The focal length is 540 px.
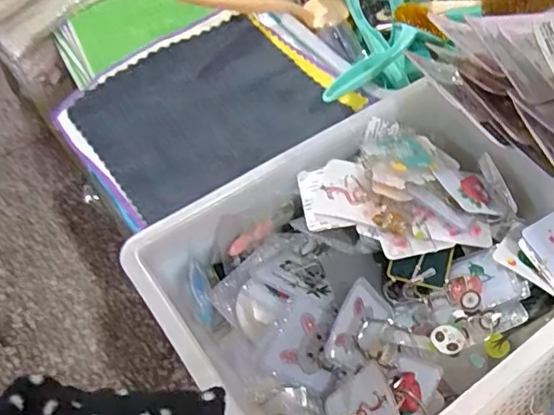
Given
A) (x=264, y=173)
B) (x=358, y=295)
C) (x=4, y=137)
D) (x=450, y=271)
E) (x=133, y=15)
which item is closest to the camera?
(x=358, y=295)

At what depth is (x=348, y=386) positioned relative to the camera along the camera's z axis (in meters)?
0.443

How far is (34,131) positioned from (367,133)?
1134 mm

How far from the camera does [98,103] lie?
0.707 meters

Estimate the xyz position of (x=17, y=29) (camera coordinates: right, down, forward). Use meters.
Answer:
(-0.326, -0.225, 0.842)

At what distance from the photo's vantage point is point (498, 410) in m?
0.400

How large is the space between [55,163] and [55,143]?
0.073 m

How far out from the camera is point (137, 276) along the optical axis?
51.0cm

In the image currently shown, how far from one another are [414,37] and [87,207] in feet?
2.878

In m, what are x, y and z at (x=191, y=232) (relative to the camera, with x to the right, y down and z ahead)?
(-0.077, 0.028, 0.554)

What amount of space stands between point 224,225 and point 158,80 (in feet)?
0.756

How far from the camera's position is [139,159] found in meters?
0.655

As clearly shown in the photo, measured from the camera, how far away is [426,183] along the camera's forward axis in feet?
1.766

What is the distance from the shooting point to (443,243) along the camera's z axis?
51.1cm

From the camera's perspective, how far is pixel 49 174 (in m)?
1.401

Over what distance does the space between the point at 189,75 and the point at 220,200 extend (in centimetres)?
21.9

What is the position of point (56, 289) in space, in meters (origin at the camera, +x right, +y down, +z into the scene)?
(-0.434, 0.180, 1.213)

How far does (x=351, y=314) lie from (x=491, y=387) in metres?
0.135

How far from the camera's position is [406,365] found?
0.475 meters

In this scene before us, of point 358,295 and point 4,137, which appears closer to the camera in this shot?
point 358,295

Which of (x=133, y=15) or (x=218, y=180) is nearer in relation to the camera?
(x=218, y=180)

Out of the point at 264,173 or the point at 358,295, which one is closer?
the point at 358,295

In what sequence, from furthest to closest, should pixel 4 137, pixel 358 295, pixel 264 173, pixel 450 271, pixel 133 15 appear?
1. pixel 4 137
2. pixel 133 15
3. pixel 264 173
4. pixel 450 271
5. pixel 358 295
